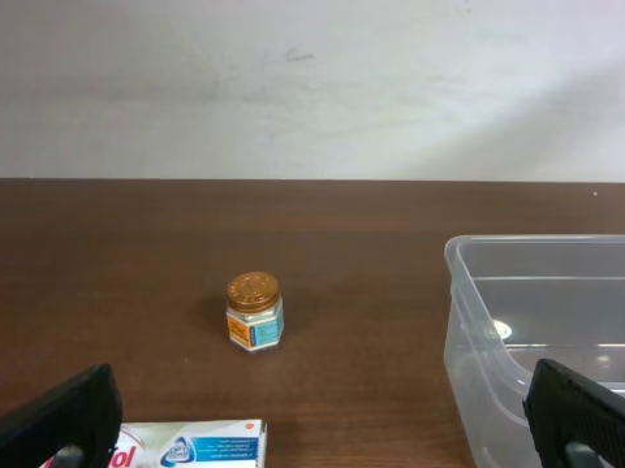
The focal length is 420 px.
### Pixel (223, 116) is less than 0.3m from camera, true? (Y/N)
N

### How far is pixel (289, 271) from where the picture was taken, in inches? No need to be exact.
17in

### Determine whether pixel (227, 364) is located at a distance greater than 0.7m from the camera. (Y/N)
N

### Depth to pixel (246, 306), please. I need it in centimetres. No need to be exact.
32cm

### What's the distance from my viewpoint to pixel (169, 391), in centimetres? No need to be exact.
31cm

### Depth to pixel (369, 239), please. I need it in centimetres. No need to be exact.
49cm

